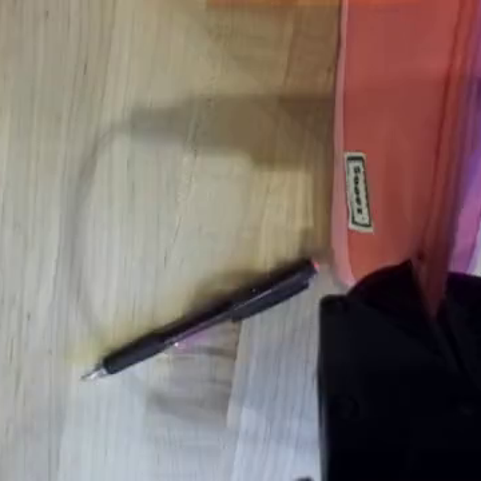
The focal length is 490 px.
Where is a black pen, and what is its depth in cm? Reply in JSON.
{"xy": [282, 285], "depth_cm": 26.5}
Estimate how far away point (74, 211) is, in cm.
26.4
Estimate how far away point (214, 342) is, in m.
0.276
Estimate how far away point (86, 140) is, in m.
0.260
